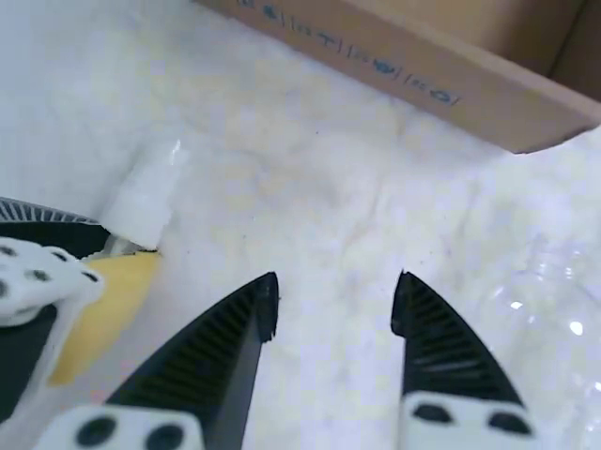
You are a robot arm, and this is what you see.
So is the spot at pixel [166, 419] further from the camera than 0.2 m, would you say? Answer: No
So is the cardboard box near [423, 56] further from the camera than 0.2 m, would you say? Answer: No
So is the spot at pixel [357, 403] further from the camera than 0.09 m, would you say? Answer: Yes
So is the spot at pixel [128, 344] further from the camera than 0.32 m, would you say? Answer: No
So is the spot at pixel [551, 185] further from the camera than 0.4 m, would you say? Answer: No
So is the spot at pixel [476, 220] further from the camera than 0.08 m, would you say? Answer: Yes
